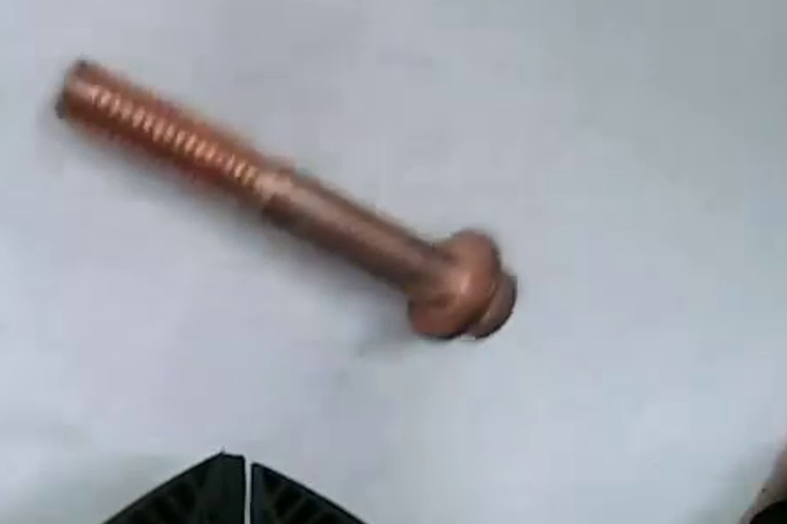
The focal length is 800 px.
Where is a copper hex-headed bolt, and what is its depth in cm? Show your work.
Pixel: (458, 287)
Endpoints: (57, 111), (511, 309)
Apparent span = √((511 − 57)² + (309 − 111)²) = 495 px
Real span ≈ 9.3 cm
Distance from the camera = focal length × real span ÷ apparent span = 800 × 9.3 ÷ 495 = 15.0 cm
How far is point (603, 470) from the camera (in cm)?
20.0
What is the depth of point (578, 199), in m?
0.160
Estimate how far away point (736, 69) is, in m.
0.158
